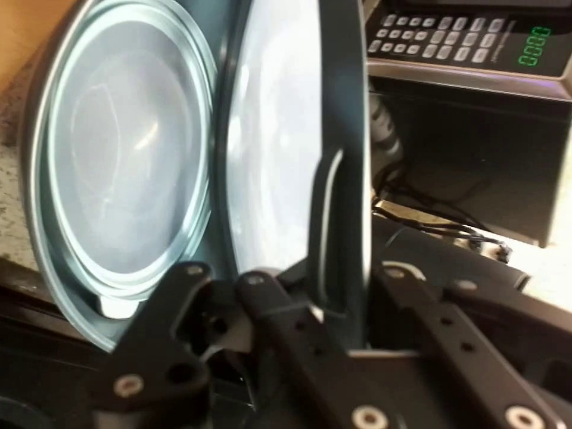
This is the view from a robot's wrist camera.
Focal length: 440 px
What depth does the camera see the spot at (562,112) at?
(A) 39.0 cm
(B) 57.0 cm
A

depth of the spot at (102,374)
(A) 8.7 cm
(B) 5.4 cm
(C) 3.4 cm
A

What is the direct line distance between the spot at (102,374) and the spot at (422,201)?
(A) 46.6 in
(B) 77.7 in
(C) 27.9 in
C

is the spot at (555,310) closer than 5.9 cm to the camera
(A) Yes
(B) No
B

